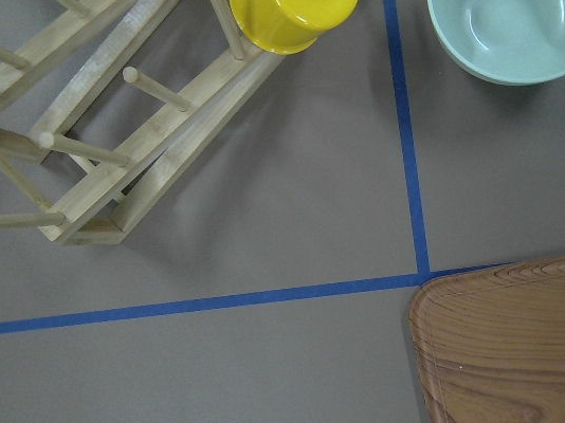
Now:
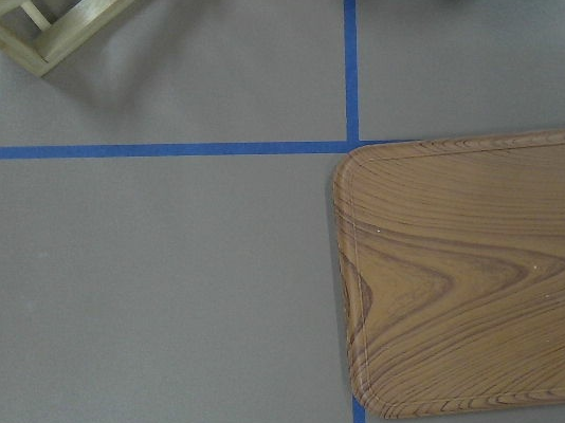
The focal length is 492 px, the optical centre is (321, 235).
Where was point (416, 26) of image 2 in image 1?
[478, 148]
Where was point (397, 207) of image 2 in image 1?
[477, 341]
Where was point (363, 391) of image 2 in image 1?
out of view
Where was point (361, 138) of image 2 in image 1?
[432, 269]
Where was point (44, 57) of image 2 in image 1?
[122, 228]
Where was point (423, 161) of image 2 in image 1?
[500, 291]
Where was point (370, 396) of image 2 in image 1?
out of view
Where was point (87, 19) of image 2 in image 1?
[156, 187]
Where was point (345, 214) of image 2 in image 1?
[425, 351]
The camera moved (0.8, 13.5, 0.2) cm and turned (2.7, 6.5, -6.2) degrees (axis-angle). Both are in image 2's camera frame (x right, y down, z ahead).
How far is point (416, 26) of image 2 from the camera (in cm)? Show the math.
In image 1: (478, 148)
Lens distortion: small
Without the rotation = (478, 148) rotated by (-2.7, -6.5, 6.2) degrees = (425, 188)
Parallax in y = 188 − 26 = 162 px
Pixels from centre = 188 − 235 = -47 px
Depth = (focal length × move down − pixels from centre × move ahead) / parallax = (492 × 13.5 − (-47) × 0.2) / 162 = (6642 − (-9.4)) / 162 = 6651.4 / 162 = 41.1 cm
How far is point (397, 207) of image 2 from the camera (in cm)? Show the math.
In image 1: (477, 341)
Lens distortion: small
Without the rotation = (477, 341) rotated by (-2.7, -6.5, 6.2) degrees = (406, 375)
Parallax in y = 375 − 207 = 168 px
Pixels from centre = 375 − 235 = 140 px
Depth = (focal length × move down − pixels from centre × move ahead) / parallax = (492 × 13.5 − 140 × 0.2) / 168 = (6642 − 28) / 168 = 6614 / 168 = 39.4 cm
